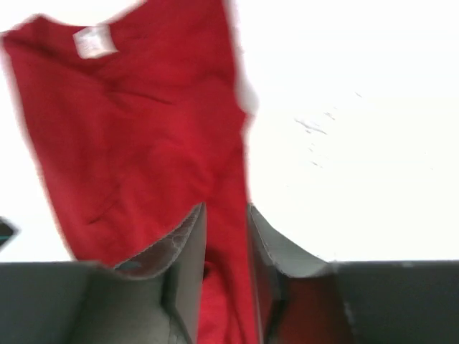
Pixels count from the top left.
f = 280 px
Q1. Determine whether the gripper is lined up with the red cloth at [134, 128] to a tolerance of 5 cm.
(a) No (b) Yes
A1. (a) No

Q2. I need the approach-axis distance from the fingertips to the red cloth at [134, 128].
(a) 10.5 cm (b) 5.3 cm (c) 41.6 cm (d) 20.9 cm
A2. (a) 10.5 cm

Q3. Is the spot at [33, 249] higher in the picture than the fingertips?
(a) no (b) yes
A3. (a) no

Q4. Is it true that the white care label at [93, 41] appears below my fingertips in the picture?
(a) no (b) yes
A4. (a) no

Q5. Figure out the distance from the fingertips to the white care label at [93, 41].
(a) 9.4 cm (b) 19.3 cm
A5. (b) 19.3 cm

